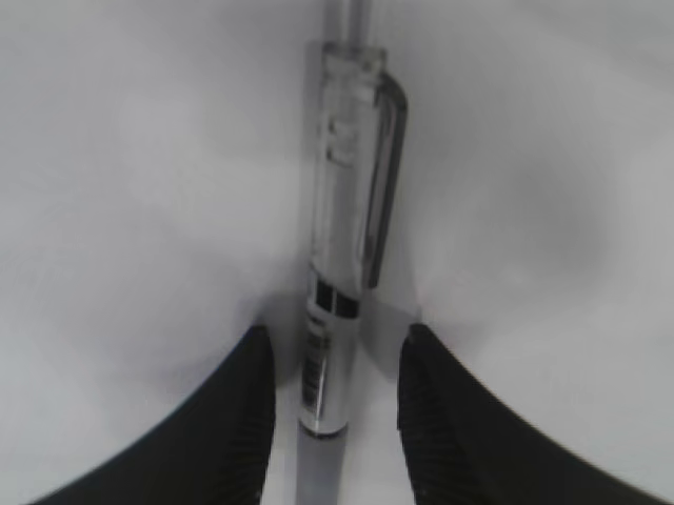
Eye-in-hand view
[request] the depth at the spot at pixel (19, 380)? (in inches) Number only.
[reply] 4.7
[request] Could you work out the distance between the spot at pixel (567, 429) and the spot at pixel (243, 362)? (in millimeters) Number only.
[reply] 92
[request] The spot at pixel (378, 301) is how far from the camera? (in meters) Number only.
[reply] 0.115
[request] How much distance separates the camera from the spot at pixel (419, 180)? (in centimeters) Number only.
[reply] 10.3
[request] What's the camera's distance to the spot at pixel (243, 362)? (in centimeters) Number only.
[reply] 9.8
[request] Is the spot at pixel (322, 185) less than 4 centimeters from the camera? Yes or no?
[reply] No.
